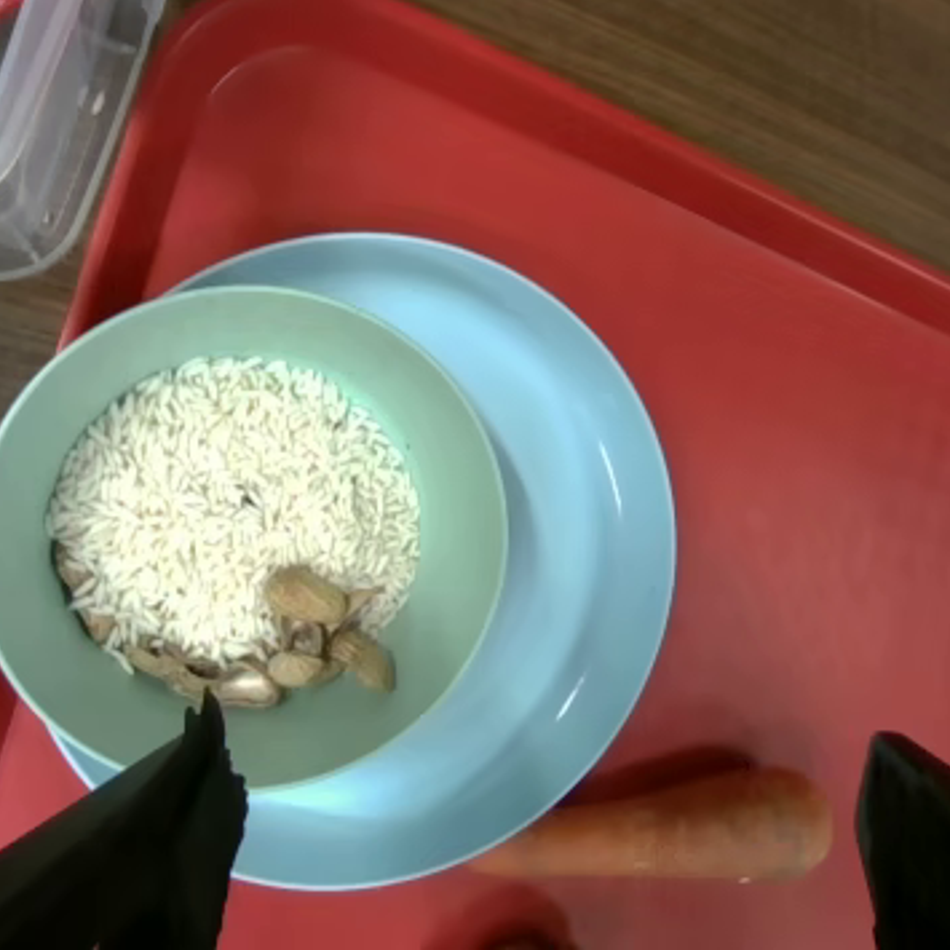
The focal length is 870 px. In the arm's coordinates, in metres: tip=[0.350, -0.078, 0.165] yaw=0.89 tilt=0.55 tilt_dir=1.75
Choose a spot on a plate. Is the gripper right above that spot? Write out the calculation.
Plate: pixel (343, 833)
Spot straight below the gripper: (338, 565)
Offset right in the picture ≈ 0.003 m
Offset up in the picture ≈ -0.082 m
Picture right, in the arm's axes = (cos(yaw), sin(yaw)) = (cos(0.89), sin(0.89)) = (0.629, 0.777)
Picture up, in the arm's axes = (-sin(yaw), cos(yaw)) = (-0.777, 0.629)
Move = offset right * picture right + offset up * picture up = 0.003 * (0.629, 0.777) + (-0.082) * (-0.777, 0.629) = (0.066, -0.049) m
Goal = tip + move = (0.350, -0.078) + (0.066, -0.049) = (0.416, -0.127) m
Distance to move = sqrt(0.066^2 + (-0.049)^2) = 0.082 m
Lined up (within 0.02 m)? 0.082 >= 0.02, so no
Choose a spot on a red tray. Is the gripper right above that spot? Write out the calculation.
Red tray: pixel (903, 437)
Spot straight below the gripper: (338, 565)
Offset right in the picture ≈ 0.217 m
Offset up in the picture ≈ 0.037 m
Picture right, in the arm's axes = (cos(yaw), sin(yaw)) = (cos(0.89), sin(0.89)) = (0.629, 0.777)
Picture up, in the arm's axes = (-sin(yaw), cos(yaw)) = (-0.777, 0.629)
Move = offset right * picture right + offset up * picture up = 0.217 * (0.629, 0.777) + 0.037 * (-0.777, 0.629) = (0.108, 0.192) m
Goal = tip + move = (0.350, -0.078) + (0.108, 0.192) = (0.458, 0.114) m
Distance to move = sqrt(0.108^2 + 0.192^2) = 0.220 m
Lined up (within 0.02 m)? 0.220 >= 0.02, so no
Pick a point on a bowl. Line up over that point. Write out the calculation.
Bowl: pixel (301, 739)
Spot straight below the gripper: (338, 565)
Offset right in the picture ≈ -0.012 m
Offset up in the picture ≈ -0.041 m
Picture right, in the arm's axes = (cos(yaw), sin(yaw)) = (cos(0.89), sin(0.89)) = (0.629, 0.777)
Picture up, in the arm's axes = (-sin(yaw), cos(yaw)) = (-0.777, 0.629)
Move = offset right * picture right + offset up * picture up = -0.012 * (0.629, 0.777) + (-0.041) * (-0.777, 0.629) = (0.024, -0.035) m
Goal = tip + move = (0.350, -0.078) + (0.024, -0.035) = (0.374, -0.113) m
Distance to move = sqrt(0.024^2 + (-0.035)^2) = 0.042 m
Lined up before moving (within 0.02 m)? 0.042 >= 0.02, so no
